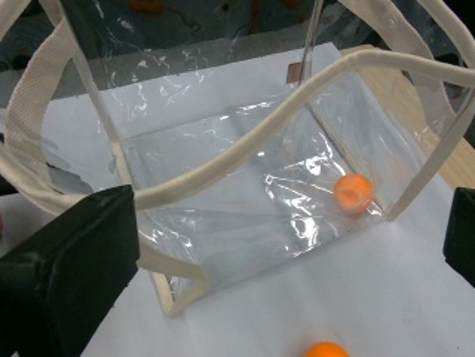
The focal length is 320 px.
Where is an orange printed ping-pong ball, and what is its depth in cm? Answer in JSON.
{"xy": [352, 186], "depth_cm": 31.9}
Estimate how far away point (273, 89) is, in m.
0.431
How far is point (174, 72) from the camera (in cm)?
41.7
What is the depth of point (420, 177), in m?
0.259
